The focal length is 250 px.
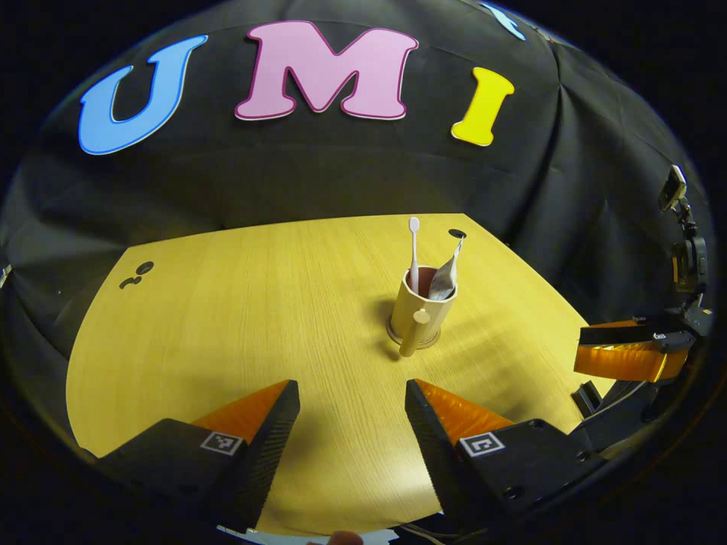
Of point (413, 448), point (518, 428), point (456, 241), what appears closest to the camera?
point (518, 428)

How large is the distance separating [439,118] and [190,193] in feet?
2.011

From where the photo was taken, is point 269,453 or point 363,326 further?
point 363,326

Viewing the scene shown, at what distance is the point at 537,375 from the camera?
0.973 ft

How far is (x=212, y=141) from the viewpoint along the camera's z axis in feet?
1.150

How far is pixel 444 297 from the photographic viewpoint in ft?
1.010

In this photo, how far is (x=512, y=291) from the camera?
0.465 m

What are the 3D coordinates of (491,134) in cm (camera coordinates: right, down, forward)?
(36.2, -44.0, 50.3)

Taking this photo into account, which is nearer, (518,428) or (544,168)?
(518,428)

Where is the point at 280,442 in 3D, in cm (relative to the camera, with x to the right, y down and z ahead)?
(-3.8, 9.0, 8.1)

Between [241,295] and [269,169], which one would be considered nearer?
[241,295]

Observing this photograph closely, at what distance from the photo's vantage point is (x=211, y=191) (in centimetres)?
44.0

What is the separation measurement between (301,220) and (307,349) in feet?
1.306

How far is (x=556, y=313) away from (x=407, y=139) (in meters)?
0.573

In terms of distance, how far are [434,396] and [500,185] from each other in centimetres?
78.2

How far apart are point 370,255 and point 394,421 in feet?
1.216

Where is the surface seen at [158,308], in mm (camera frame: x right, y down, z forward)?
(-371, 71, 319)

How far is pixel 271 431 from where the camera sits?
7.6 cm

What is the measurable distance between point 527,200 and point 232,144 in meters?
0.939

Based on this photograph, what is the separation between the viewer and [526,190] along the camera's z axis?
0.680 metres

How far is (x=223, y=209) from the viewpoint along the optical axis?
48.9cm

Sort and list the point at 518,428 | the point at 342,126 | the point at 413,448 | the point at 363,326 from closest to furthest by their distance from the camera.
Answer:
1. the point at 518,428
2. the point at 413,448
3. the point at 363,326
4. the point at 342,126

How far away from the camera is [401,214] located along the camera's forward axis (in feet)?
2.281
